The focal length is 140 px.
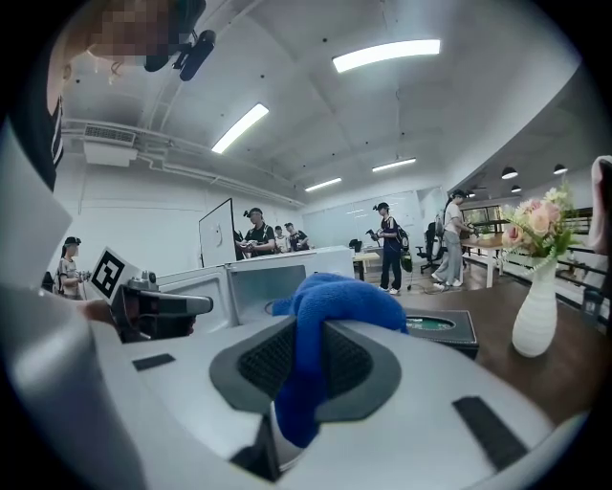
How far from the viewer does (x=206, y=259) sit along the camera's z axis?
2133 mm

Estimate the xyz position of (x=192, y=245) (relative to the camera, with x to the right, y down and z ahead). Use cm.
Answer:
(-251.2, 2.7, 262.7)

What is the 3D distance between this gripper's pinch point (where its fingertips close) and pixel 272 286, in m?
0.65

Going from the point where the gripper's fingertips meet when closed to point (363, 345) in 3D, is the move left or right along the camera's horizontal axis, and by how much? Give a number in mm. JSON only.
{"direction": "right", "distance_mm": 35}

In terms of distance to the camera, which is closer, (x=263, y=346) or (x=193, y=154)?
(x=263, y=346)

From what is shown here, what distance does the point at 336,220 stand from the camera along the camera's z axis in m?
5.15

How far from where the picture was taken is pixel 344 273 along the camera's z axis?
1.226 ft

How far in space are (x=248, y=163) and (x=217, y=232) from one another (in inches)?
84.75

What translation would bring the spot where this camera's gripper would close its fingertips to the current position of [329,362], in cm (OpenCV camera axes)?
(2.2, 3.4, -1.8)

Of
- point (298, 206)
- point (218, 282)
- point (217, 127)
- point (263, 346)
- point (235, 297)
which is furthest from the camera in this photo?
point (298, 206)

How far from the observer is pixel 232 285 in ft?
1.59

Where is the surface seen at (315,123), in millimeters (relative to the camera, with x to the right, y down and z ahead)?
(147, -2826, 2806)

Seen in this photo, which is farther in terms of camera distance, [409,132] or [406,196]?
[406,196]

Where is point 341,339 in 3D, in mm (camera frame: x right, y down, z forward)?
(20, 56, 75)

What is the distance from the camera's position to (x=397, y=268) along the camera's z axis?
100.16 inches

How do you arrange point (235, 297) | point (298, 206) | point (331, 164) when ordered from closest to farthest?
point (235, 297) → point (331, 164) → point (298, 206)

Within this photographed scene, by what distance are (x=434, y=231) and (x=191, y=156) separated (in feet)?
18.78

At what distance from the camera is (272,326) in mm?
82

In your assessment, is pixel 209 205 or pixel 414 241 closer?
pixel 209 205

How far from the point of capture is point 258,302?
2.065ft

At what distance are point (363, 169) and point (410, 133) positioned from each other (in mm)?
1951

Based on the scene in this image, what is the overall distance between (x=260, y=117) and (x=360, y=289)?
2.44m

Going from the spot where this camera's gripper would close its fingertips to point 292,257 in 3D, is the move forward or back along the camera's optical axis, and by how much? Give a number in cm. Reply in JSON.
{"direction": "forward", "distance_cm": 33.3}

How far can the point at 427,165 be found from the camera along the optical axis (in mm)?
3559

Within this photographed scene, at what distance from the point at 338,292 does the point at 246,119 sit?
2.46 m

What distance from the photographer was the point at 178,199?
2.40m
